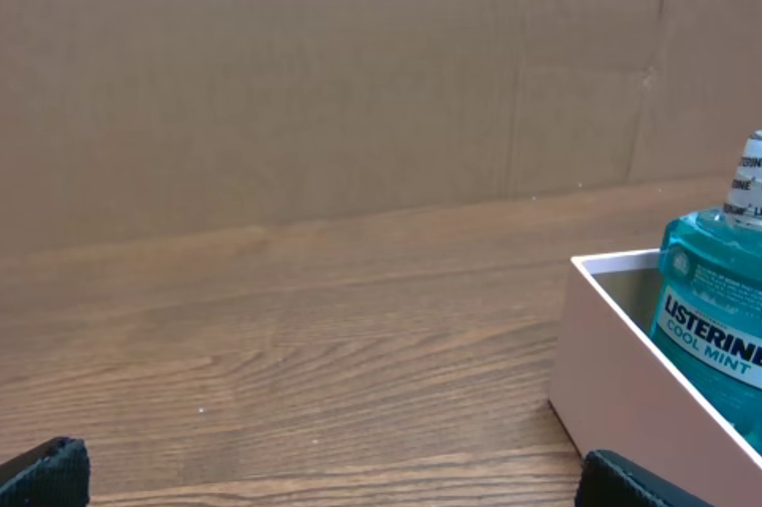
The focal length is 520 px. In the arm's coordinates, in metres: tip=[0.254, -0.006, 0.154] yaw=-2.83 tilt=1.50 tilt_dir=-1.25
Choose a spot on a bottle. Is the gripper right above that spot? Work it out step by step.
Bottle: at (743, 330)
Spot straight below the gripper: below the picture
Offset right in the picture ~ 0.174 m
Offset up in the picture ~ 0.117 m
Picture right, in the arm's axes = (cos(yaw), sin(yaw)) = (cos(-2.83), sin(-2.83)) = (-0.952, -0.307)
Picture up, in the arm's axes = (-sin(yaw), cos(yaw)) = (0.307, -0.952)
Move = offset right * picture right + offset up * picture up = 0.174 * (-0.952, -0.307) + 0.117 * (0.307, -0.952) = (-0.130, -0.165) m
Goal = tip + move = (0.254, -0.006) + (-0.130, -0.165) = (0.124, -0.171) m
Distance to move = sqrt((-0.130)**2 + (-0.165)**2) = 0.210 m
Lined up (within 0.02 m)? 0.210 >= 0.02, so no
